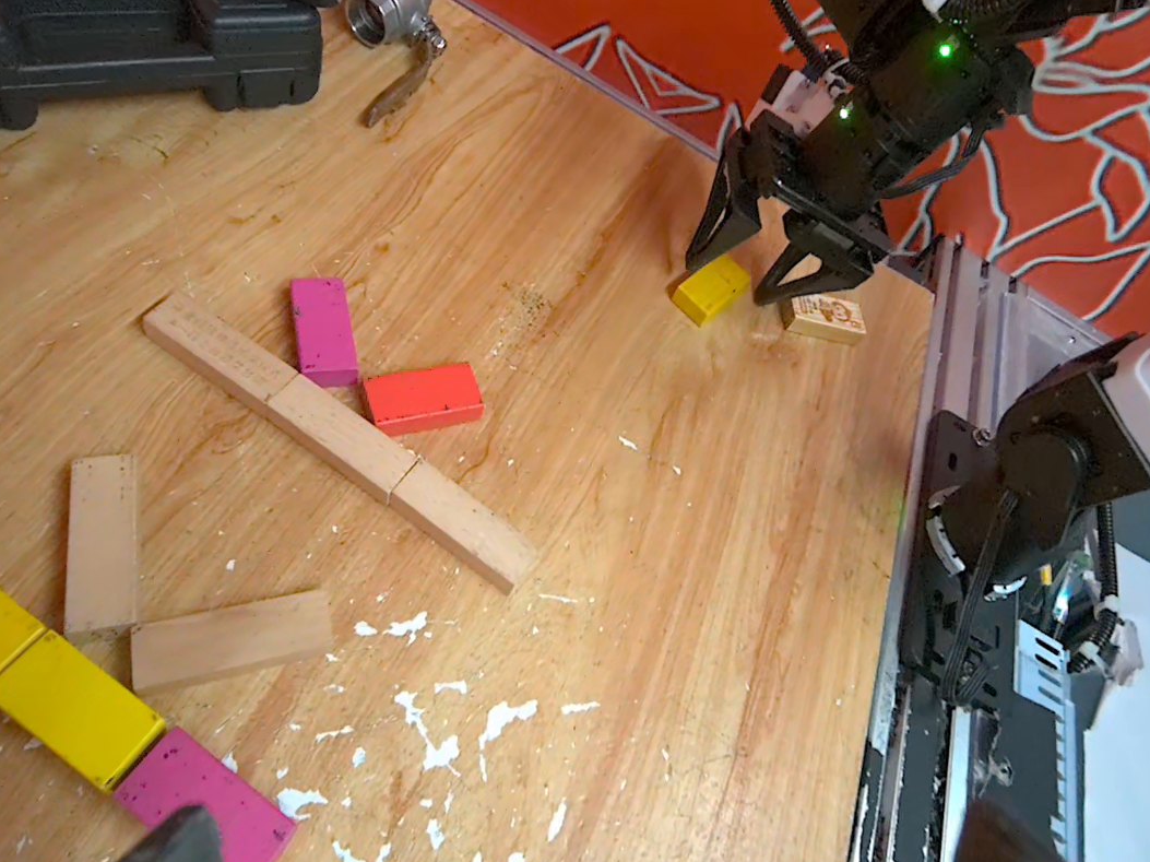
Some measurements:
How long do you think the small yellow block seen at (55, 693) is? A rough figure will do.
Roughly 6 cm.

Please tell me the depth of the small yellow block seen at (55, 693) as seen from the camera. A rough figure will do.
Roughly 28 cm.

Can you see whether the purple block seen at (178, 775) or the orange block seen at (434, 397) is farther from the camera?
The orange block.

